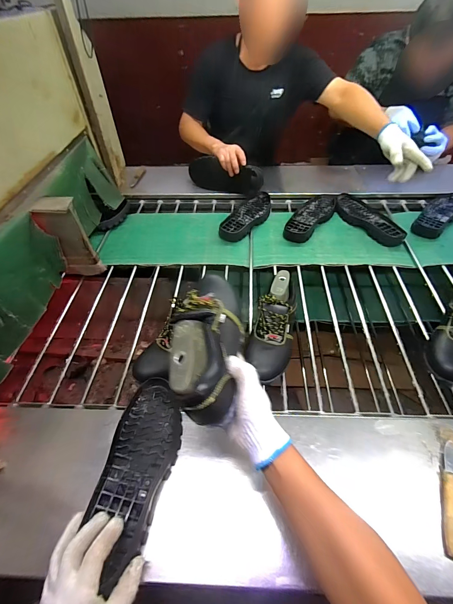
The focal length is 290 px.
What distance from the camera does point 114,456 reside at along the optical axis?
491 millimetres

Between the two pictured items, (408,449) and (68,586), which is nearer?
(68,586)

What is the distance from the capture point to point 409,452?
502 millimetres

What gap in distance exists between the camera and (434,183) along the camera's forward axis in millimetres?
1210

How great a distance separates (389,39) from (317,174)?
0.507 m

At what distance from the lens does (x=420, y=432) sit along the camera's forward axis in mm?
521

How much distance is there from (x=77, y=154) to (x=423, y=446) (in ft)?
3.662

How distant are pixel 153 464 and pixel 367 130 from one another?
3.645 ft

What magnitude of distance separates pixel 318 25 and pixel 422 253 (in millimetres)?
1957

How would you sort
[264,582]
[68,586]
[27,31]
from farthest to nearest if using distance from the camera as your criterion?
[27,31], [264,582], [68,586]

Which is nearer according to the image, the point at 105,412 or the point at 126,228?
the point at 105,412

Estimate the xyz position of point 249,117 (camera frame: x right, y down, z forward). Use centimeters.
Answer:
(9.3, -74.4, 117.5)

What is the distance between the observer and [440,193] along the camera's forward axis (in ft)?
3.498

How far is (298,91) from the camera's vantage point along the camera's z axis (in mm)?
1096

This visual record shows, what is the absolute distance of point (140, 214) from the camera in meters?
1.064

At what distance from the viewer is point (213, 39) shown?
42.46 inches

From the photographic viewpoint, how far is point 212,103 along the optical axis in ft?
3.800

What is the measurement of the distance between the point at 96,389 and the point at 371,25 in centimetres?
256.4

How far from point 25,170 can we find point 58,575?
0.757 m

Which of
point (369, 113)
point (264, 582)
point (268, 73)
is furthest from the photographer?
point (268, 73)

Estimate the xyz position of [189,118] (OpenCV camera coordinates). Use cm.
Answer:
(-14.5, -71.9, 114.0)

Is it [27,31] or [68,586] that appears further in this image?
[27,31]

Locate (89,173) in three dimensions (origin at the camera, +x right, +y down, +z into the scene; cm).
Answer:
(-43.9, -41.3, 93.8)
